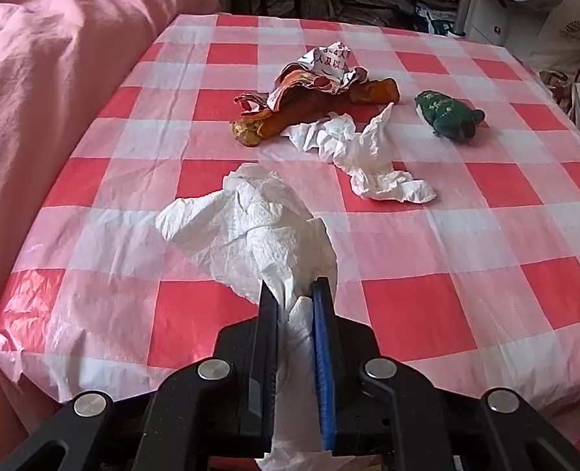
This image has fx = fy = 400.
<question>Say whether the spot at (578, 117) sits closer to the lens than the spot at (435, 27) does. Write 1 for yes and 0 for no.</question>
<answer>1</answer>
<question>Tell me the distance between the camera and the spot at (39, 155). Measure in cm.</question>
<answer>25.5</answer>
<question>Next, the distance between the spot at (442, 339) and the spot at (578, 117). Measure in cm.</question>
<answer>96.7</answer>
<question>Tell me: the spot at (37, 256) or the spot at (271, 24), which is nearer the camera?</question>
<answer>spot at (37, 256)</answer>
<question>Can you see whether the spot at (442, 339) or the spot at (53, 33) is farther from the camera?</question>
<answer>spot at (53, 33)</answer>
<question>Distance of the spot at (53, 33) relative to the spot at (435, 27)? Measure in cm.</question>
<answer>138.1</answer>
